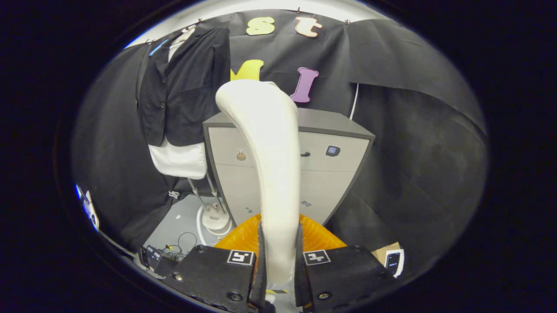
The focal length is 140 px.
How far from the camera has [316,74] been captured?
2.544ft

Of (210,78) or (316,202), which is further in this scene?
(316,202)

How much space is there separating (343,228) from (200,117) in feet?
3.794

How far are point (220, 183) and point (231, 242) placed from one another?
45.6cm

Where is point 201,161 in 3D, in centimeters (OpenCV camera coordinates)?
(-31.3, -0.4, 49.4)

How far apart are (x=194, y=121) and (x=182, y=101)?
0.112 metres

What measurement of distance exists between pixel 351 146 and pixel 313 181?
0.629 feet

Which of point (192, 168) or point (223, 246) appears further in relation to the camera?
point (192, 168)

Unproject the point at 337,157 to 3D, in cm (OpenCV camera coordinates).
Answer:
(17.7, -1.7, 42.5)

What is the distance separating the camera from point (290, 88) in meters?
0.817

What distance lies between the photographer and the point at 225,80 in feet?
1.382

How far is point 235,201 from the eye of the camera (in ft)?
1.844

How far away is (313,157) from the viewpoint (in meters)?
0.424

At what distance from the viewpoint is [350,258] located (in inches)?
2.19

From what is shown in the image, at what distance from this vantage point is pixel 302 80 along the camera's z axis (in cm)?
79.3

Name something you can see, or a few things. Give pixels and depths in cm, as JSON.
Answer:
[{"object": "jacket", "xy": [182, 87], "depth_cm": 34.4}]

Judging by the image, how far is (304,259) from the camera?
6.1 cm

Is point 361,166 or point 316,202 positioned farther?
point 316,202
